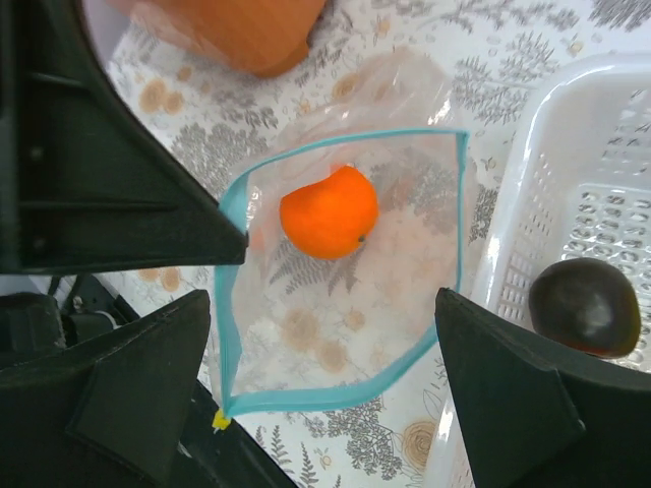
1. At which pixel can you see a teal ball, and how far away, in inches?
I don't see a teal ball.
